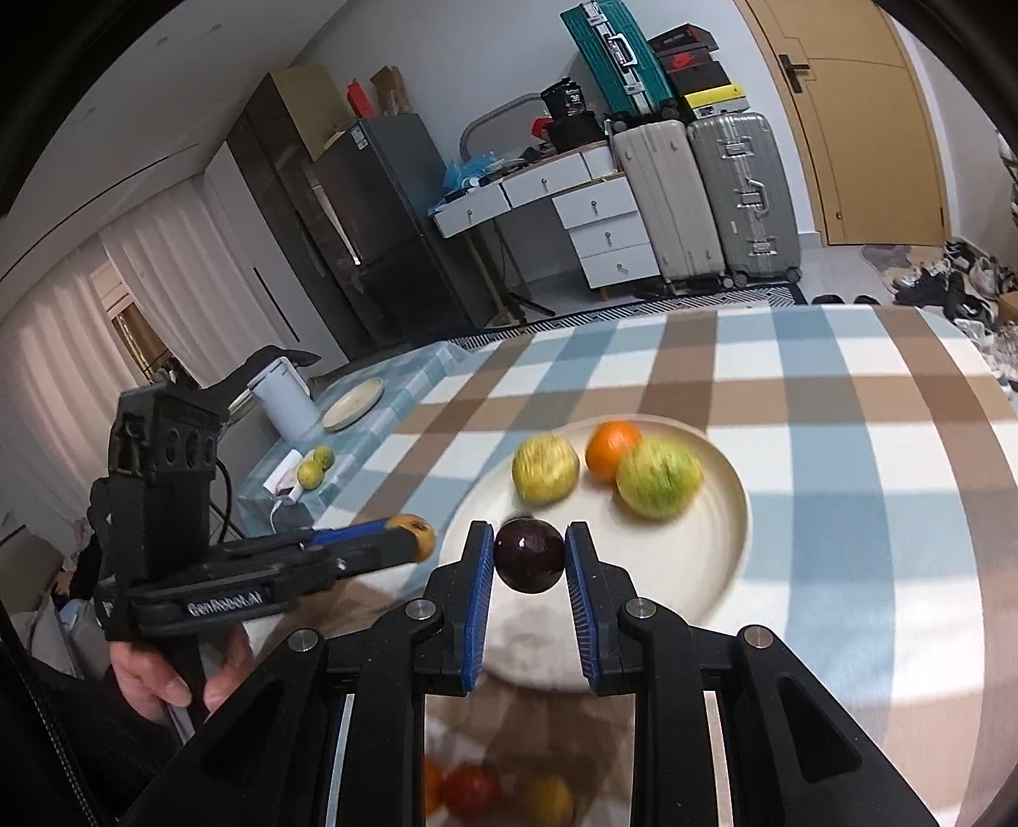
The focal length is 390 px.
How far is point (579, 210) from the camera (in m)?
1.473
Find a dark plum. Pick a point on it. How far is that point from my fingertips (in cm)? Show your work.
Where the fingertips would meet: pixel (530, 548), depth ~ 12.9 cm
Dark plum: pixel (530, 555), depth ~ 11.8 cm
Forward = object depth - fingertip depth = 11.8 - 12.9 = -1.1 cm
Right of the fingertips ~ 0.0 cm
Down from the fingertips ~ -0.1 cm
Straight-line distance = sqrt(forward**2 + right**2 + down**2) = sqrt((-1.1)**2 + 0.0**2 + (-0.1)**2) = 1.1 cm
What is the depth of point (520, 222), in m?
2.030
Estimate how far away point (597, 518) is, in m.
0.254
